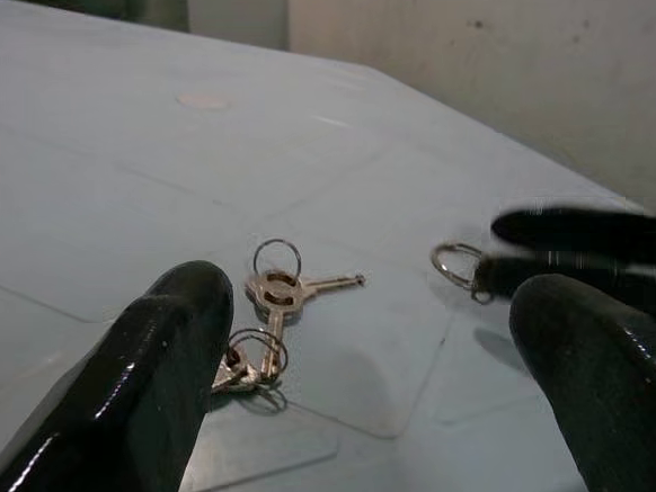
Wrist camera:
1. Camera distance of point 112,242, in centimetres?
Somewhere near 21.4 cm.
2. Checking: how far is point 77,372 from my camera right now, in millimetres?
Point 77,372 sits about 62 mm away.
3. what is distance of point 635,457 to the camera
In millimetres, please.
Somewhere near 64 mm.
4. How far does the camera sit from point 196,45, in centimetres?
About 65.2 cm from the camera.
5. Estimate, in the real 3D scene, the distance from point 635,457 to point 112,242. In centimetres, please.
roughly 21.0 cm
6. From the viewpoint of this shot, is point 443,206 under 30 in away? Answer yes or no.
Yes
